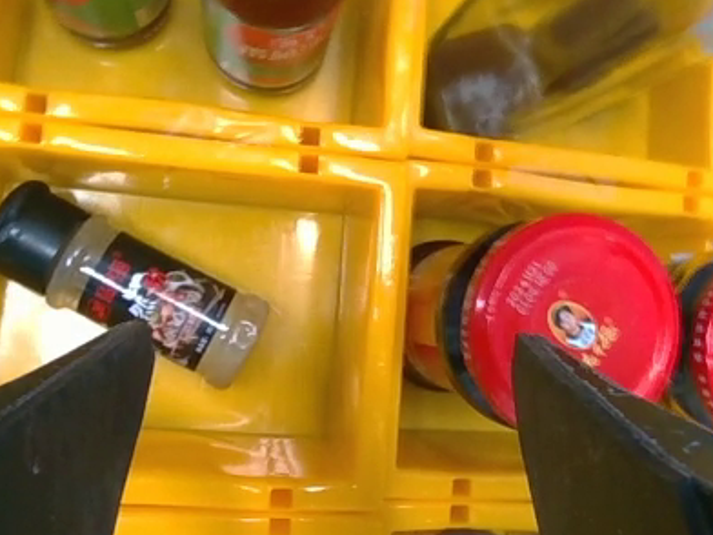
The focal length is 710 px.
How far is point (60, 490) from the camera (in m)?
0.106
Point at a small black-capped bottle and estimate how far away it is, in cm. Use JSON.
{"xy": [44, 242], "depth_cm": 25.7}
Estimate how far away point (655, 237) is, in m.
0.296
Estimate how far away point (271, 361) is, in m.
0.311
